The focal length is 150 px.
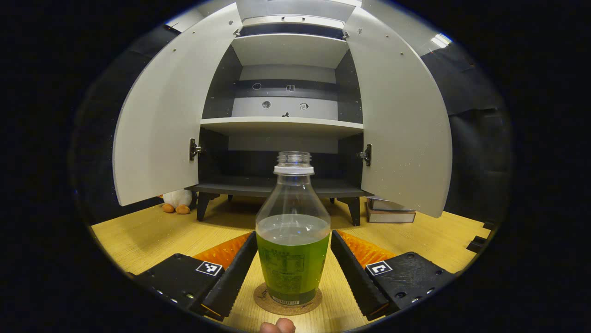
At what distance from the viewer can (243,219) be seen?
1.419 feet

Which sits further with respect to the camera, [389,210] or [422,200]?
[389,210]

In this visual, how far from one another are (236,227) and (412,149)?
1.546ft

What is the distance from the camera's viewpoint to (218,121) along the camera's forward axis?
0.32 meters

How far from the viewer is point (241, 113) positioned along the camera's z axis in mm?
575

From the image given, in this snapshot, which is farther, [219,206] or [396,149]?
[219,206]

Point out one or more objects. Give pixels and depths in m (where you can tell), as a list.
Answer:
- bottle (292, 231): 0.102 m
- wooden table (147, 235)
- cabinet (281, 122): 0.355 m
- round coaster (287, 310)

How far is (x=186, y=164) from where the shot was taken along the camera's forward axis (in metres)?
0.27

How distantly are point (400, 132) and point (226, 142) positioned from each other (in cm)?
56.6

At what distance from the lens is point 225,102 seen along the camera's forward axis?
475mm

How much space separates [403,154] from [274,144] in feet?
1.55

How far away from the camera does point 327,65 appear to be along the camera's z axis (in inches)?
21.59

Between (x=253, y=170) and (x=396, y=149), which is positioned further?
(x=253, y=170)

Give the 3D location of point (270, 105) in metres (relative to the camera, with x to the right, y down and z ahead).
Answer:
(-0.120, -0.313, 0.582)

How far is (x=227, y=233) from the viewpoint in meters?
0.33

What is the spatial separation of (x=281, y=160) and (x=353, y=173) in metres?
0.39

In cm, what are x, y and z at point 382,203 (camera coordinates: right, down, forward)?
(27.5, 12.6, 42.4)

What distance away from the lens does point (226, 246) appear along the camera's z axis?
0.10 meters
